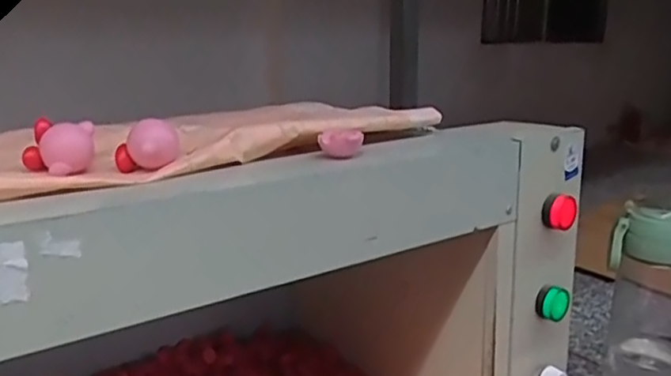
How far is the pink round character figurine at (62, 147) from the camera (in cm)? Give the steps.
Edges: (22, 152), (94, 151)
True span ~ 4.1 cm
Span in pixels = sqrt((94 - 22)**2 + (152 - 151)**2) = 72 px
Focal length ~ 630 px
Distance = focal length * true span / span in pixels = 630 * 4.1 / 72 = 35.9 cm
